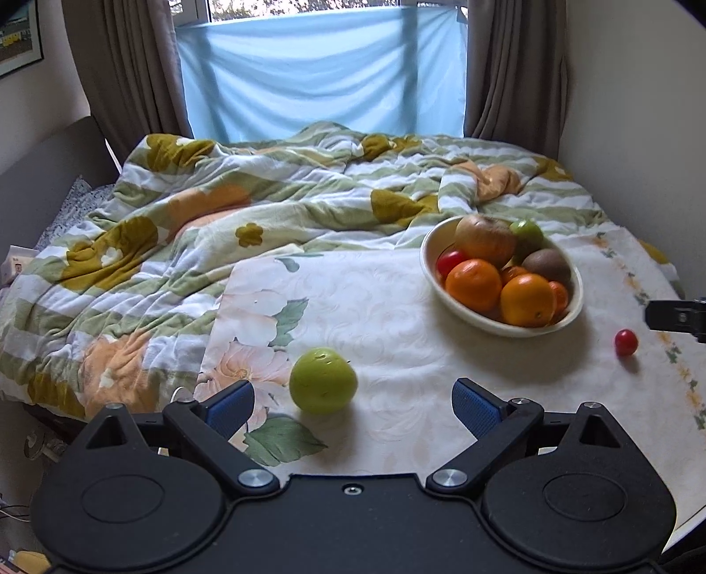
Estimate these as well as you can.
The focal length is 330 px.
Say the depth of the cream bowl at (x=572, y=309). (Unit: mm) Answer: The depth is 292 millimeters.
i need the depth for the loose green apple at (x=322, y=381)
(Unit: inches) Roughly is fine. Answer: It's roughly 9 inches from the lens.
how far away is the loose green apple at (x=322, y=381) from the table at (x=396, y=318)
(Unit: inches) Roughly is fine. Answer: Estimated: 5 inches.
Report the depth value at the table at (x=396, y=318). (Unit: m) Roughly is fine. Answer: Estimated at 0.33 meters.
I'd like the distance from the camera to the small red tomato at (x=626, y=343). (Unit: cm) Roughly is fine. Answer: Maybe 26 centimeters.
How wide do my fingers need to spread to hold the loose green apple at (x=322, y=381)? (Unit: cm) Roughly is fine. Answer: Around 5 centimeters across.
